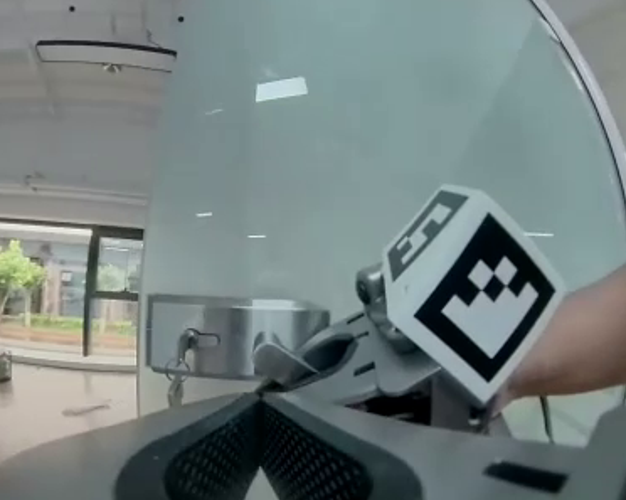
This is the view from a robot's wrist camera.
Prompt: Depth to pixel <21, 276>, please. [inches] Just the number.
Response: 76.3

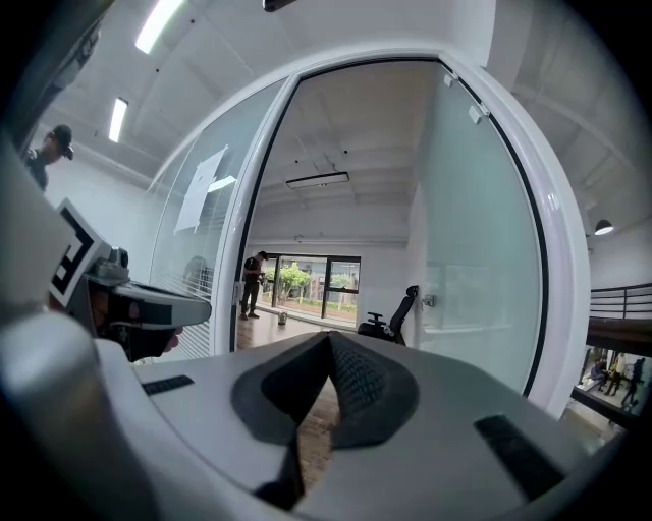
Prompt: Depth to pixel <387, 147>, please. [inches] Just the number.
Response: 89.4

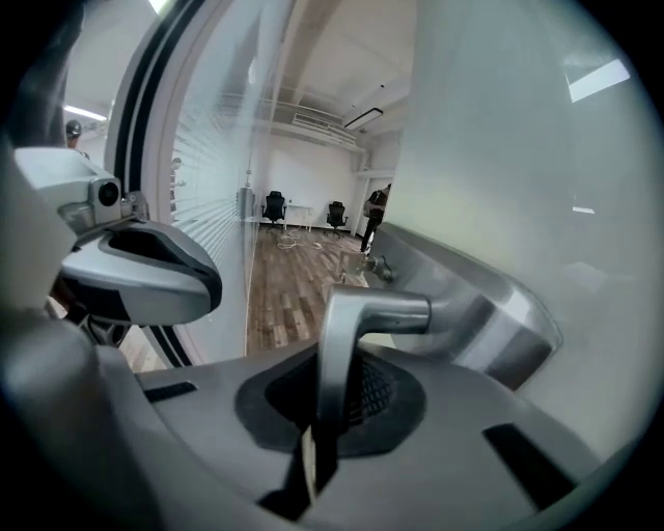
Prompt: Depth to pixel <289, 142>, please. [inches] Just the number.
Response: 156.1

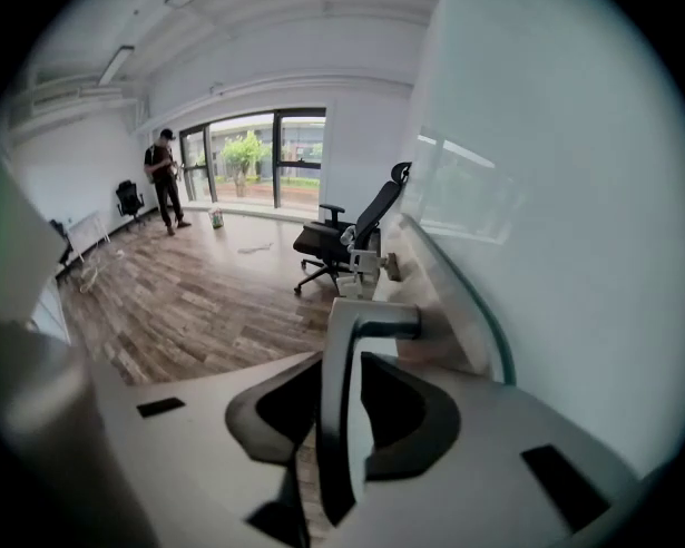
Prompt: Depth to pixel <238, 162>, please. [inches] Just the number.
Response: 102.2

